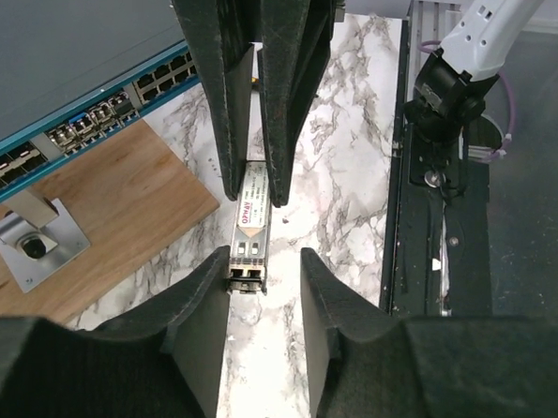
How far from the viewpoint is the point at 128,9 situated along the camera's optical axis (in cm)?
27.1

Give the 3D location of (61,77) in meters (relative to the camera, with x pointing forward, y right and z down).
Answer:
(0.243, -0.144, -0.087)

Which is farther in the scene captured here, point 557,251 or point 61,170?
point 61,170

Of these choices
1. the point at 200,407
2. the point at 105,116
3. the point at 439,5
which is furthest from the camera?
the point at 439,5

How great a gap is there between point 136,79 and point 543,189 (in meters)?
0.558

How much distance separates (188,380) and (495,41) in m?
0.453

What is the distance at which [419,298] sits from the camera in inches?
18.41

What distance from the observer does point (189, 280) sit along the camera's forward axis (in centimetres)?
10.7

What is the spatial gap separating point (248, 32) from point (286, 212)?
0.389m

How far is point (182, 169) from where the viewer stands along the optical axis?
0.551m

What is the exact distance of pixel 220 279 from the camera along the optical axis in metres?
0.126

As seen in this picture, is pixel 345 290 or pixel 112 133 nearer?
pixel 345 290

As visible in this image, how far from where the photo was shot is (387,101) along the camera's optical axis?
60.8cm

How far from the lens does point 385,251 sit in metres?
0.497

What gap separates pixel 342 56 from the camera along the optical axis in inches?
25.83

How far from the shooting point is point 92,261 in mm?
492

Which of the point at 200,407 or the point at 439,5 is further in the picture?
the point at 439,5

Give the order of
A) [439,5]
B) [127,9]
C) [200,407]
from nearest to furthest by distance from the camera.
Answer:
[200,407] → [127,9] → [439,5]

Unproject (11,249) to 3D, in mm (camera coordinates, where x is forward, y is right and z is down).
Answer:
(501, -366, 56)

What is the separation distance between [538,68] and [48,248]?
0.824 meters

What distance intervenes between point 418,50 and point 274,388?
60.1 cm

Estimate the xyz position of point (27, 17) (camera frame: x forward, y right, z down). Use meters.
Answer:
(0.264, -0.181, -0.138)

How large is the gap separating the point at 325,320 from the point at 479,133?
1.964 feet
